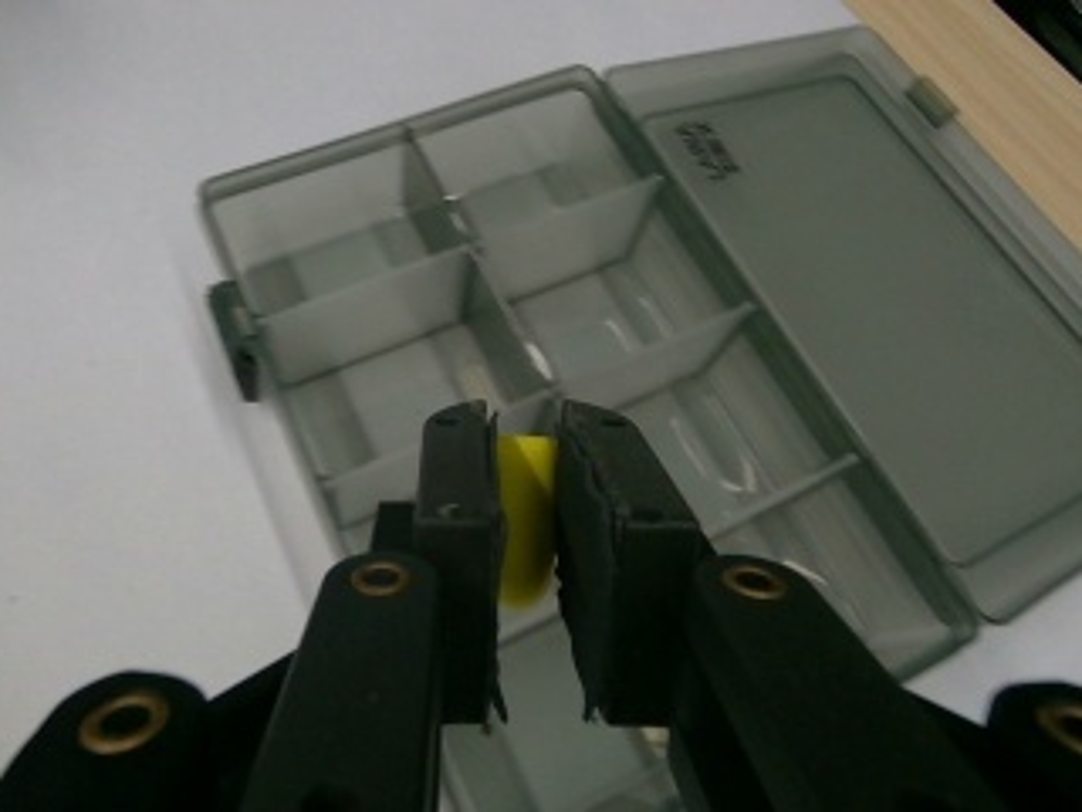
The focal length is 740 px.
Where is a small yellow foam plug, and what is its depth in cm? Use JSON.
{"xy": [525, 451], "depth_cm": 9.4}
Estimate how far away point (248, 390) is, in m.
0.218
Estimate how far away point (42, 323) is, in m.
0.238
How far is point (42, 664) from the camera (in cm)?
19.8
